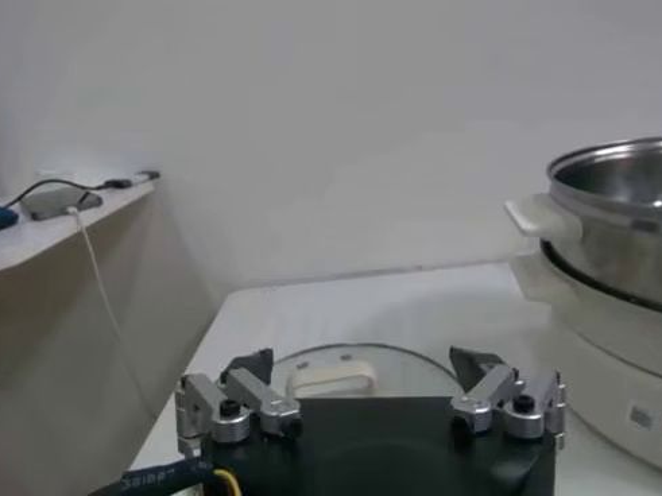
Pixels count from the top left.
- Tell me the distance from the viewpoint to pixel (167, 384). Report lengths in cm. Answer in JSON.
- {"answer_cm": 89.6}
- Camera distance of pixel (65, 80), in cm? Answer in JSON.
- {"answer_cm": 70.9}
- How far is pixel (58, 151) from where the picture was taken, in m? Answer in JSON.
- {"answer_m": 0.751}
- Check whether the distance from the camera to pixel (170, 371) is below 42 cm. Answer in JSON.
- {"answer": false}
